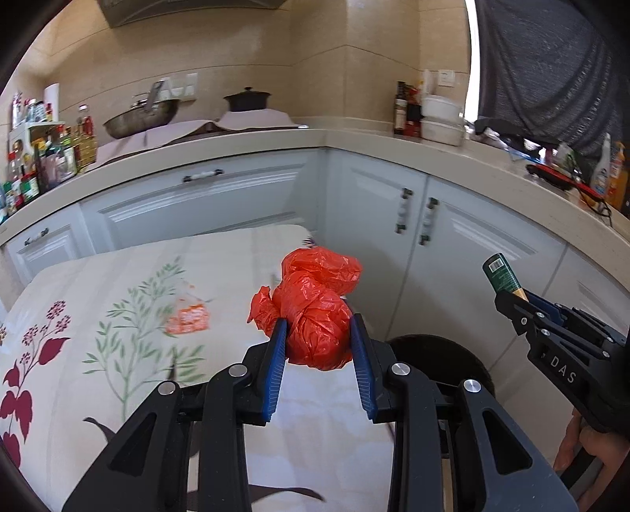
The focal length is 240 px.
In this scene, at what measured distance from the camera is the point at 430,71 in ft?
2.53

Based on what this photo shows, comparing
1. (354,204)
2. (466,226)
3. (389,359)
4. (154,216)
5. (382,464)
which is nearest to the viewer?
(389,359)

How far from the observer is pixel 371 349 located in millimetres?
90

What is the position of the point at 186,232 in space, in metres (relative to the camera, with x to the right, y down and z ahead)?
(-0.400, -0.095, 0.647)

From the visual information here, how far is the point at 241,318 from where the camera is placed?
0.27 metres

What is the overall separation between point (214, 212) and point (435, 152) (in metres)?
0.61

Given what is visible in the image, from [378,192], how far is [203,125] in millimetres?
545

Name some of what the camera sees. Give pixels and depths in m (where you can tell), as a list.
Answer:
- beige counter (354, 138): 0.614 m
- steel wok (142, 118): 0.522 m
- dark lidded pot (247, 101): 0.750 m
- desk (99, 335)

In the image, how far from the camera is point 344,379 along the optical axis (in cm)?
21.1

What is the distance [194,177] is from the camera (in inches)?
22.33

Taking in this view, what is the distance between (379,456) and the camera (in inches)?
5.68

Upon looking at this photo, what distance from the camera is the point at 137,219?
1.770ft

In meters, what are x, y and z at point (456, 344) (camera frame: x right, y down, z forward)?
(0.298, 0.174, 0.440)

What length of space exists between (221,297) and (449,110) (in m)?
0.98

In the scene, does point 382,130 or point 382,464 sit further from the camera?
point 382,130

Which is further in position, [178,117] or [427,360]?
[178,117]

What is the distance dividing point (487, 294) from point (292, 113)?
1.20m

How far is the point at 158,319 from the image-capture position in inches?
10.13
